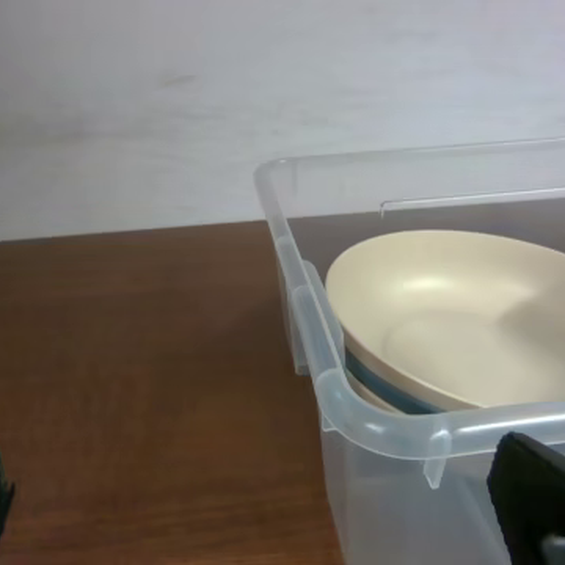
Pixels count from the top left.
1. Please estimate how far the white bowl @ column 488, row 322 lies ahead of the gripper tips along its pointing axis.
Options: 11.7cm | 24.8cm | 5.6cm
24.8cm
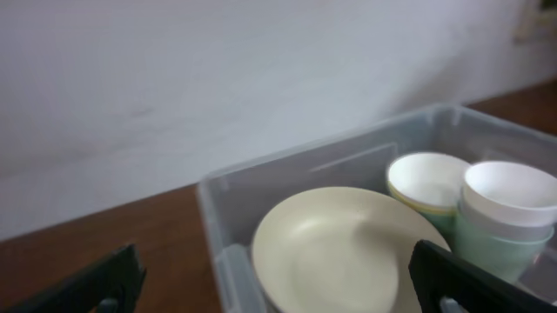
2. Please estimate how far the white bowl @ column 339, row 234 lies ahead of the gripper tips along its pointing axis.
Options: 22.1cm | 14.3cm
22.1cm
